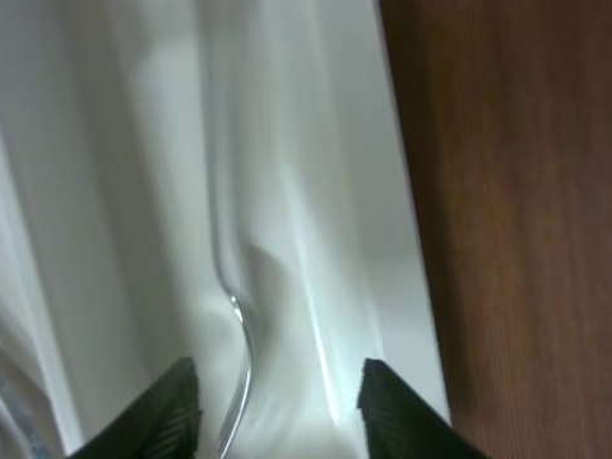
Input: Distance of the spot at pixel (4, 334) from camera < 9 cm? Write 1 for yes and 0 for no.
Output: 0
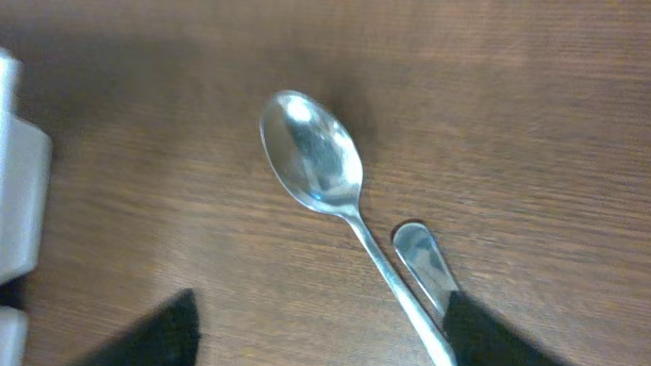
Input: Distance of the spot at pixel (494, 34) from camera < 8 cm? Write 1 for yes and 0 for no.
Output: 0
